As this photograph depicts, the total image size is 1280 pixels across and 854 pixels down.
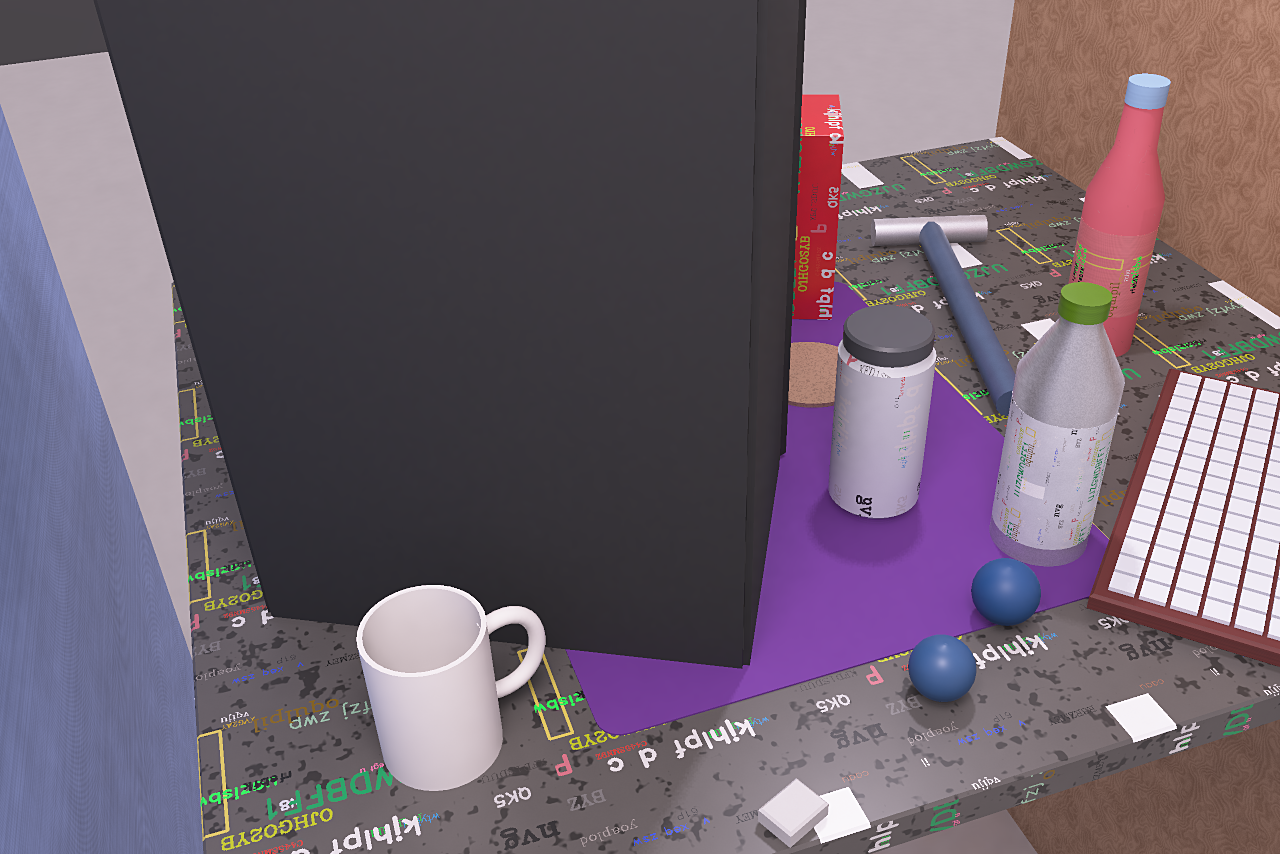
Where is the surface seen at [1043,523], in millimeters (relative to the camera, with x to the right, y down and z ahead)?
(267, 64, 815)

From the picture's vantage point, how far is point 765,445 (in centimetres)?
75.2

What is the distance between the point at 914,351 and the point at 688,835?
0.336 metres

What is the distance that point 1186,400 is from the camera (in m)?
0.962

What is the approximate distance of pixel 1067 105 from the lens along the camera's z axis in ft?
4.301

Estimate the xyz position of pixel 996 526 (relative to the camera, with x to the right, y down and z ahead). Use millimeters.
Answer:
(246, 69, 849)

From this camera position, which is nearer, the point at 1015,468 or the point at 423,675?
the point at 423,675

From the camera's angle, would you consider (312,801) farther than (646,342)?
Yes

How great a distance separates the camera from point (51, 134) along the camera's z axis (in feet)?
13.353

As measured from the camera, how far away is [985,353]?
1.015 meters

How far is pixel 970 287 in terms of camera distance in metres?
1.106

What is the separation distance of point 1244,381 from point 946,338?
241 millimetres

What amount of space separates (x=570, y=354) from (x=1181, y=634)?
0.432m

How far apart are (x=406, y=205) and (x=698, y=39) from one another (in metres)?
0.173

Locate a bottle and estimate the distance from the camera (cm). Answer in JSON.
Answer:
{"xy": [1125, 210], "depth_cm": 96.8}

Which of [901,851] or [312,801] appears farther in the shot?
[901,851]

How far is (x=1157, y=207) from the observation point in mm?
971

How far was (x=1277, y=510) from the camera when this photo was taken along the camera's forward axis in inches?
33.49
